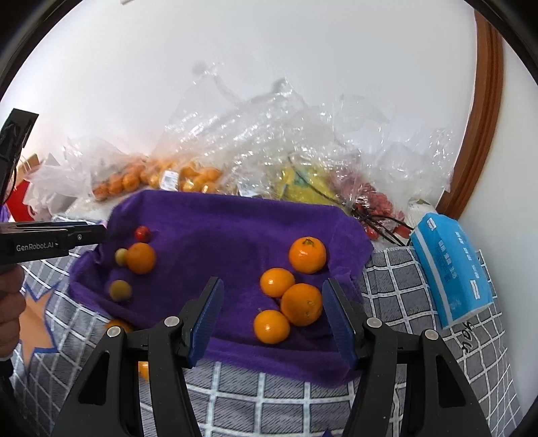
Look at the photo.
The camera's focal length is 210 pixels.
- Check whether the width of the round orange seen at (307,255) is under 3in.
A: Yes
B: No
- A
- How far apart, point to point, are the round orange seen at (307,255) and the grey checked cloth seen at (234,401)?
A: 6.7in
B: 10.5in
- A
